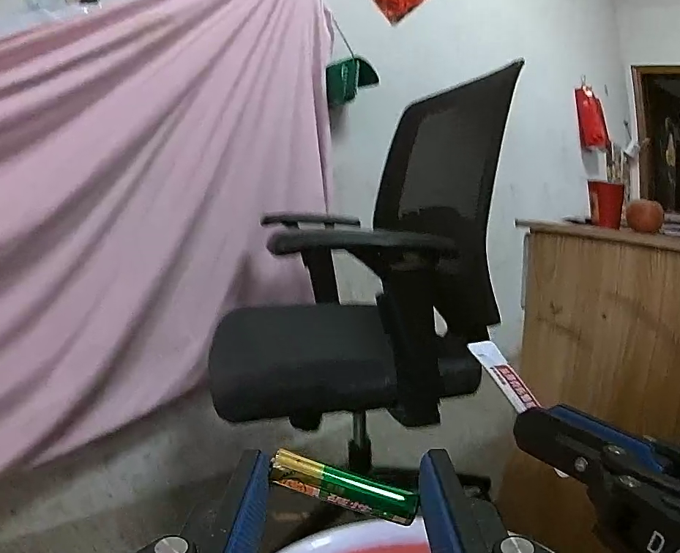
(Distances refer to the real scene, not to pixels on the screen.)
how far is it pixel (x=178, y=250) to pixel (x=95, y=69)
46.5 centimeters

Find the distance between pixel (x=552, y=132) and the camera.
194.6 centimeters

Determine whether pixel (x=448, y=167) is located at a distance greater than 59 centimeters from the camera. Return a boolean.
true

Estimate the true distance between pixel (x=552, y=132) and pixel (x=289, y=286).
160.2 centimeters

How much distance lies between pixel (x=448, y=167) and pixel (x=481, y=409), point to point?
102.2 centimeters

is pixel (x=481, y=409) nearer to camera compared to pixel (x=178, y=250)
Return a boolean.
false

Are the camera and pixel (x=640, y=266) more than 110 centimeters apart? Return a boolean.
false

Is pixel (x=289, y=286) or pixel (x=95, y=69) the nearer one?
pixel (x=95, y=69)

